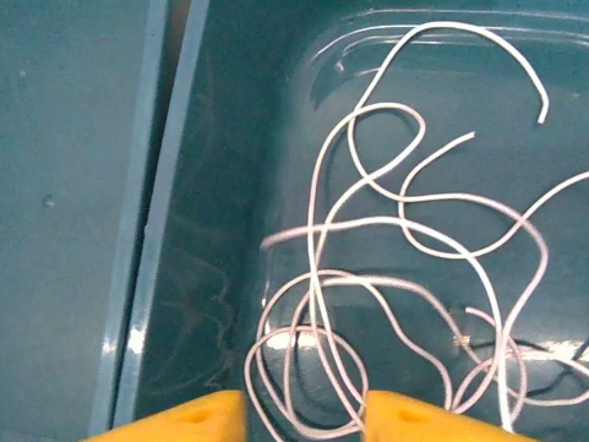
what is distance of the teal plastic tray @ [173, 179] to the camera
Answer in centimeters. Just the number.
12.9
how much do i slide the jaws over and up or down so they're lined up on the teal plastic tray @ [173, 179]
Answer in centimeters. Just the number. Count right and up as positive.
(-3.5, 2.9)
